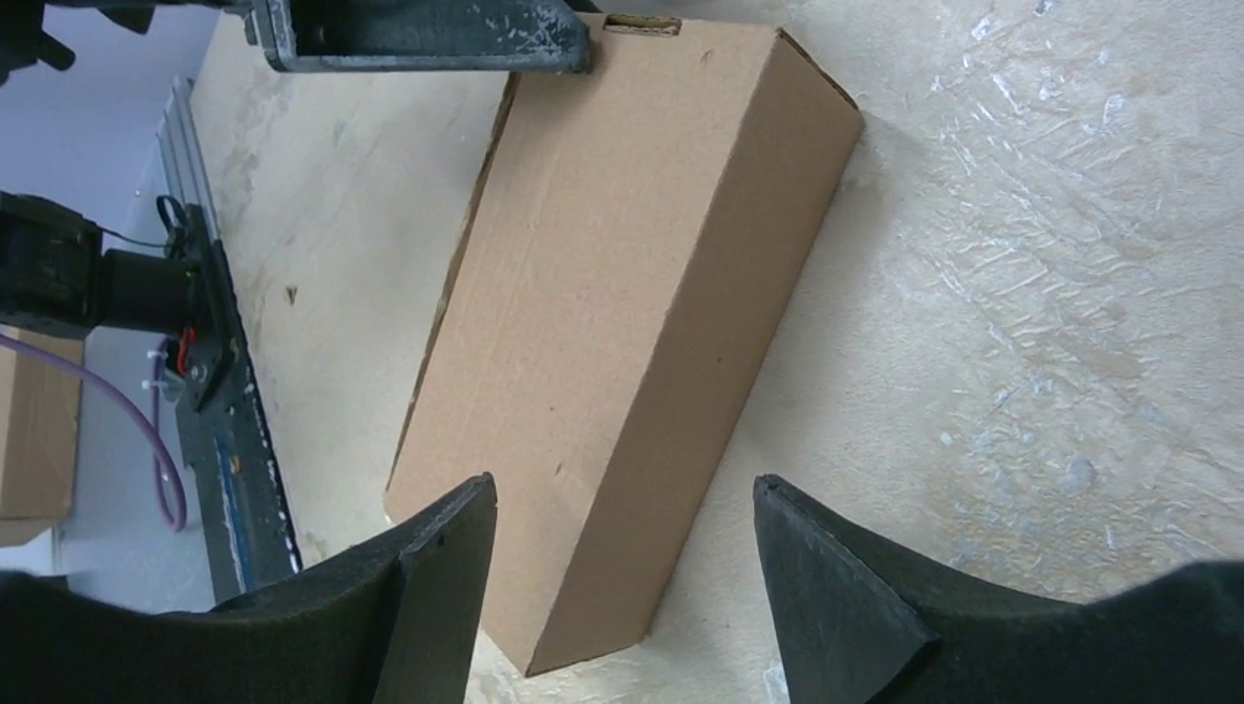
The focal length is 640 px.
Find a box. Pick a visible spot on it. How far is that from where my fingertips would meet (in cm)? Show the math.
Where the fingertips would meet: at (625, 473), depth: about 14.8 cm
Box: at (630, 264), depth: about 16.7 cm
Forward = object depth - fingertip depth = 16.7 - 14.8 = 1.9 cm
Right of the fingertips: about 0.1 cm
Down from the fingertips: about -5.1 cm
Distance = sqrt(forward^2 + right^2 + down^2) = sqrt(1.9^2 + 0.1^2 + (-5.1)^2) = 5.4 cm
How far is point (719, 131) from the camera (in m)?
0.15
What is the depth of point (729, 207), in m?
0.16
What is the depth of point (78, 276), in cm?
44.9
